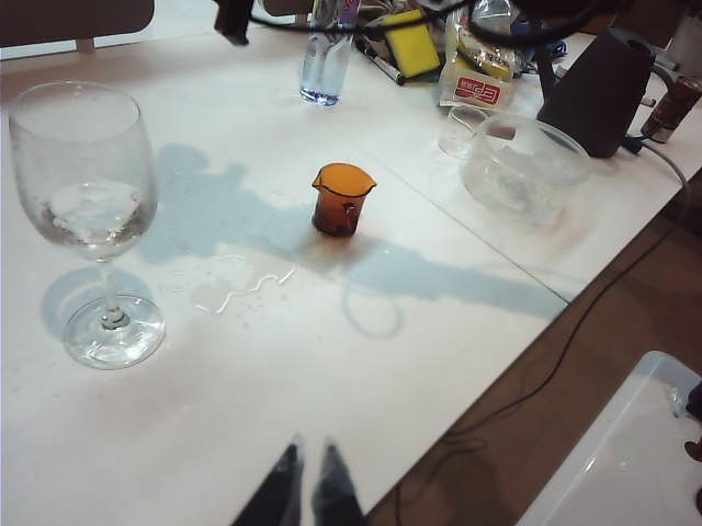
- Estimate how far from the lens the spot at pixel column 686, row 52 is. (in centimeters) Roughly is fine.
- Estimated at 119 centimeters.
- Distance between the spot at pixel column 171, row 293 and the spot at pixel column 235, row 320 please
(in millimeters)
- roughly 63 millimeters
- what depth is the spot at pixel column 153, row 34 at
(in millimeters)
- It's about 775 millimeters away.
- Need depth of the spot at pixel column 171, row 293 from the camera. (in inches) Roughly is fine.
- Roughly 18 inches.
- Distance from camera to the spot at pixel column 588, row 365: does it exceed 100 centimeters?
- yes
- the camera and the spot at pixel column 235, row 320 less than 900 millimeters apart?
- yes
